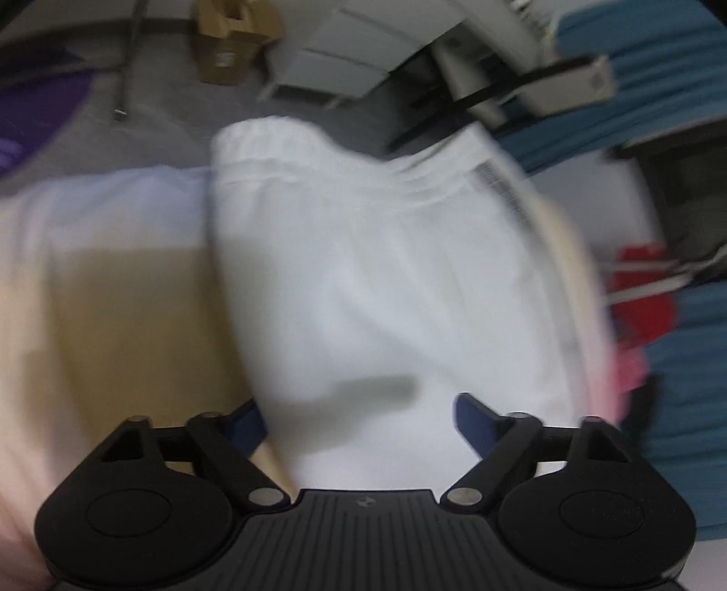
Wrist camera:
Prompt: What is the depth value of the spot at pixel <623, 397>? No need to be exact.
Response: 1.2 m

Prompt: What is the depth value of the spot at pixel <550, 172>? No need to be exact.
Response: 1.6 m

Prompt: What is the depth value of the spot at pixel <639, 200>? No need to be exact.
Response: 1.3 m

